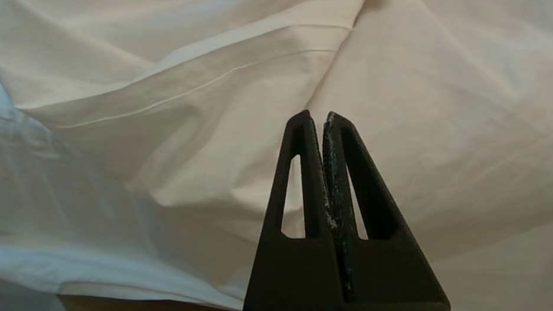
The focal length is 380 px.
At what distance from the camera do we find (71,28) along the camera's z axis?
0.181m

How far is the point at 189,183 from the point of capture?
205 millimetres

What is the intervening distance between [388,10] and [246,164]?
14.9 centimetres

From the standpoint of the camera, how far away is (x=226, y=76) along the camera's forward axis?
193mm

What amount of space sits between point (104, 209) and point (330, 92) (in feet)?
1.176

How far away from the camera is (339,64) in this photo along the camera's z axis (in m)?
0.229

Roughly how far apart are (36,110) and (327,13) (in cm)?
16.1

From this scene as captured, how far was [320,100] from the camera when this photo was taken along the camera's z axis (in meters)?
0.217

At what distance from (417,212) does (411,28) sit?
12.0cm

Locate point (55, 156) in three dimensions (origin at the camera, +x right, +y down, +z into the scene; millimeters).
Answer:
(-245, 0, 437)

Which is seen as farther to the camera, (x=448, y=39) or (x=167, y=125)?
(x=448, y=39)

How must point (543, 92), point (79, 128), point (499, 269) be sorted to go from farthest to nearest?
point (499, 269), point (543, 92), point (79, 128)

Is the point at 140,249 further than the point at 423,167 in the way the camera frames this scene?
Yes

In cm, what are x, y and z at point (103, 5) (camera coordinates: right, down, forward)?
(-8.7, -7.6, 19.3)

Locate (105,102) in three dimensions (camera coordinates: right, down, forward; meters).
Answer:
(-0.077, -0.024, 0.176)

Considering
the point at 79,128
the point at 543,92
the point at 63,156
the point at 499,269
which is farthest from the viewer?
the point at 63,156

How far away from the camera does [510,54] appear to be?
24.0 centimetres

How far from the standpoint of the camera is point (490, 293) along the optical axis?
0.374 meters

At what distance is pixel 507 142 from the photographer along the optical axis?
21.7 centimetres

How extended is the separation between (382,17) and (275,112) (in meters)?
0.112

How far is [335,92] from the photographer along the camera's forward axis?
22.1 centimetres

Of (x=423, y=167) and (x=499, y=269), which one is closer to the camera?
(x=423, y=167)

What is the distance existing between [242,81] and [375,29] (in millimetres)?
105
